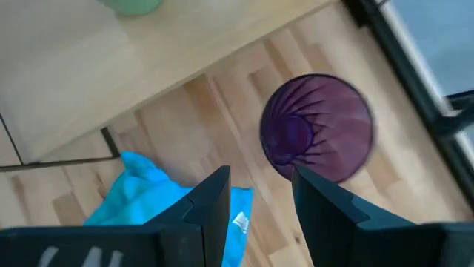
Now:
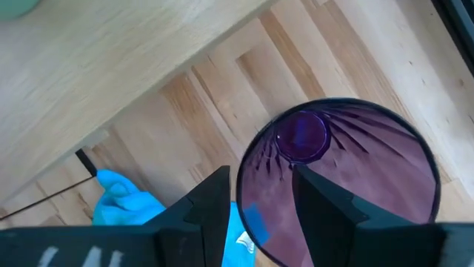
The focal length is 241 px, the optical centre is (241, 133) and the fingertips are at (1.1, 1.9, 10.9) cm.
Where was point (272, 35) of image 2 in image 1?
[275, 62]
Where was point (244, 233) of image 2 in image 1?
[240, 214]
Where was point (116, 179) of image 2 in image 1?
[138, 157]
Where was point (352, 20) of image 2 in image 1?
[331, 59]
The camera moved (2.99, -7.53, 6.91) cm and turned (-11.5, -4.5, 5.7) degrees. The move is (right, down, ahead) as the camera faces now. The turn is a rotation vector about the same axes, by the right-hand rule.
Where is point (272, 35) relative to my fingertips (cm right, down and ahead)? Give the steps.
Same point in image 1: (275, 62)
Lens distortion: small
Corrected for the turn = (275, 62) rotated by (11.5, 4.5, -5.7) degrees = (288, -1)
Shift in y = -1 - 35 = -36 px
Pixels from centre = -1 - 133 = -134 px
Depth = (focal length * move down - pixels from centre * move ahead) / shift = (241 * (-7.53) - (-134) * 6.91) / (-36) = (-1814.73 - (-925.94)) / (-36) = -888.79 / (-36) = 24.7 cm
Right of the camera = (x - centre x) * depth / focal length = (272 - 241) * 24.7 / 241 = 3.2 cm
Down from the camera = (y - centre y) * depth / focal length = (35 - 133) * 24.7 / 241 = -10.0 cm
From the fingertips = (right, down, depth) - fingertips = (3.2, -10.0, 24.7) - (1.1, 1.9, 10.9) = (2.1, -11.9, 13.8) cm
Between the fingers? no
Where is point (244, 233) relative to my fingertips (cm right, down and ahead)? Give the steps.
Same point in image 1: (240, 214)
Lens distortion: small
Corrected for the turn = (240, 214) rotated by (11.5, 4.5, -5.7) degrees = (264, 162)
Shift in y = 162 - 233 = -71 px
Pixels from centre = 162 - 133 = 29 px
Depth = (focal length * move down - pixels from centre * move ahead) / shift = (241 * (-7.53) - 29 * 6.91) / (-71) = (-1814.73 - 200.39) / (-71) = -2015.12 / (-71) = 28.4 cm
Right of the camera = (x - centre x) * depth / focal length = (244 - 241) * 28.4 / 241 = 0.4 cm
Down from the camera = (y - centre y) * depth / focal length = (233 - 133) * 28.4 / 241 = 11.8 cm
From the fingertips = (right, down, depth) - fingertips = (0.4, 11.8, 28.4) - (1.1, 1.9, 10.9) = (-0.7, 9.9, 17.5) cm
Between the fingers? no
